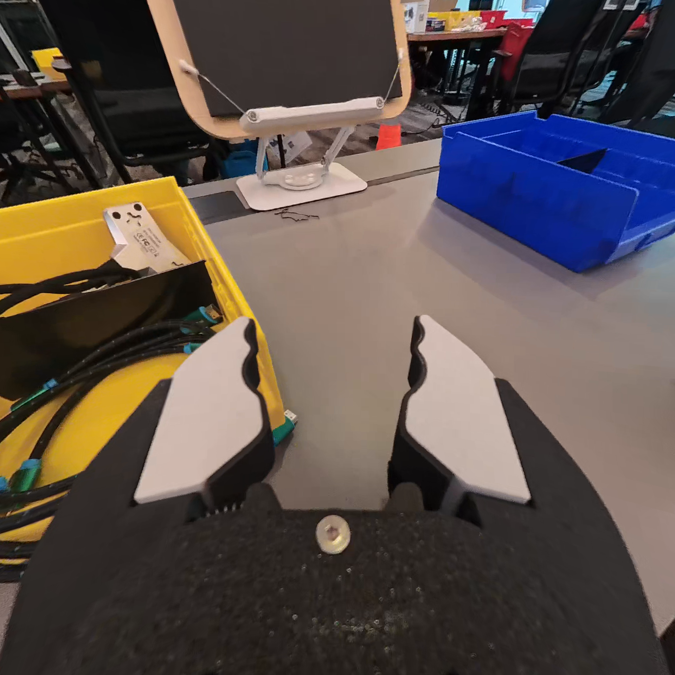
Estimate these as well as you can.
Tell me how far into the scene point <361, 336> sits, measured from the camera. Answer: roughly 289 mm
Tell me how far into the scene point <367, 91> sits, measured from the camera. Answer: roughly 411 mm
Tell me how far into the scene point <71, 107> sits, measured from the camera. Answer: roughly 1798 mm
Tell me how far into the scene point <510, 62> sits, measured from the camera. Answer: roughly 2249 mm
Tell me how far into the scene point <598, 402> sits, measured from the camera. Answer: roughly 236 mm
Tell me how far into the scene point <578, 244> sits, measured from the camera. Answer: roughly 336 mm
